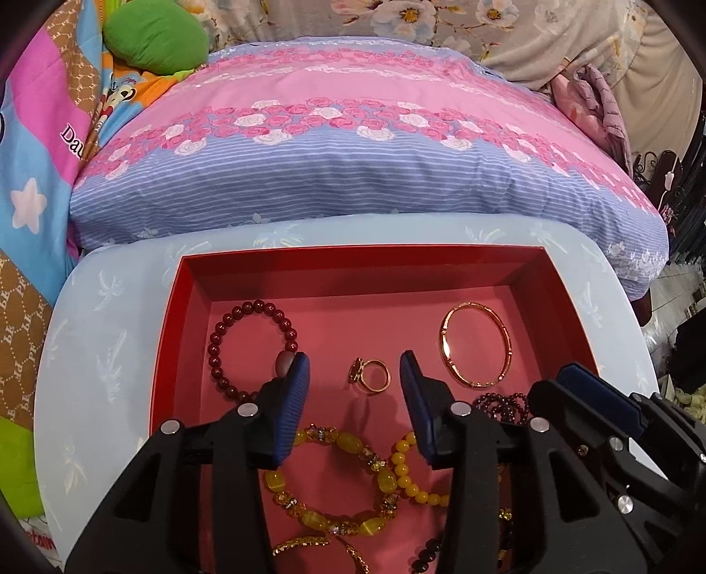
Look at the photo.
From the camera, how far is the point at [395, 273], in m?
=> Around 0.167 metres.
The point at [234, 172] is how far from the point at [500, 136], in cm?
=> Around 35.0 centimetres.
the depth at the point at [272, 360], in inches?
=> Around 6.1 inches.
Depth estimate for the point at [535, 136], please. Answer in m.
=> Around 0.347 metres.
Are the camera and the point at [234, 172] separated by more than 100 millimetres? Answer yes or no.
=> Yes.
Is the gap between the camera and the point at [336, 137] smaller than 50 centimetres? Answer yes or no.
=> Yes.
